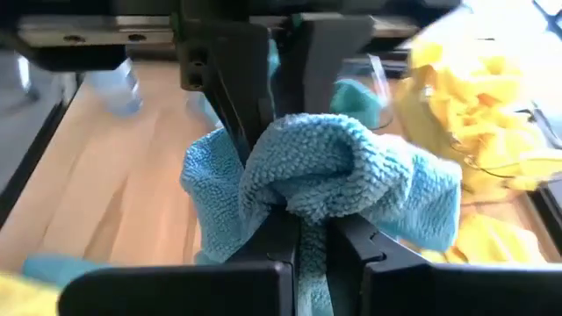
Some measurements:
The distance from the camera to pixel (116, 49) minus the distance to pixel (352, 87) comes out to -0.26 m.
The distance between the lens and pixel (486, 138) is 0.34 m.
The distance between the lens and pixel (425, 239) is 0.11 m.
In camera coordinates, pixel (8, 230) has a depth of 0.33 m.
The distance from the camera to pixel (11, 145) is 0.39 m.
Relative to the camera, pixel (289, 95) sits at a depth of 0.12 m.
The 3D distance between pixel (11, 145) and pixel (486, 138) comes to 0.63 m.
